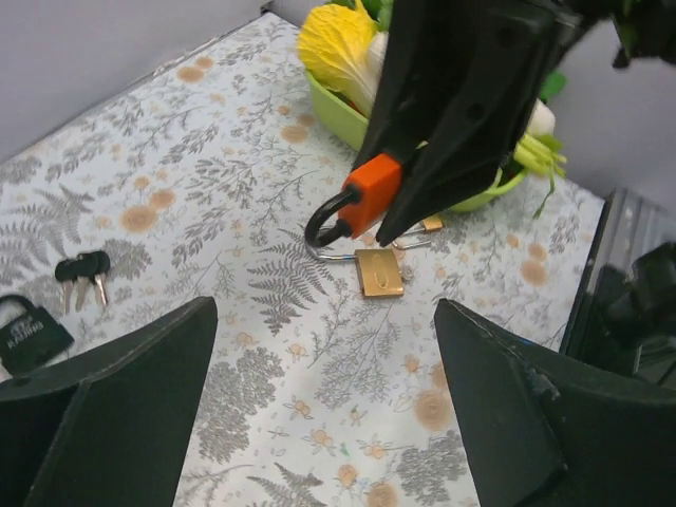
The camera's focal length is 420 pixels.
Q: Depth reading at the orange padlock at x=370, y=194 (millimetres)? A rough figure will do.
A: 201
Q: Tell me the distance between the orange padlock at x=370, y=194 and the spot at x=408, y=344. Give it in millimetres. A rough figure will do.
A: 323
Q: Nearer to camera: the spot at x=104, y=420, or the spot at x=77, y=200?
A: spot at x=104, y=420
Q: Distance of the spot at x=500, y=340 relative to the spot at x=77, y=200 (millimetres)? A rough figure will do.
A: 542
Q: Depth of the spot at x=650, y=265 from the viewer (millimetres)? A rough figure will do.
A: 467
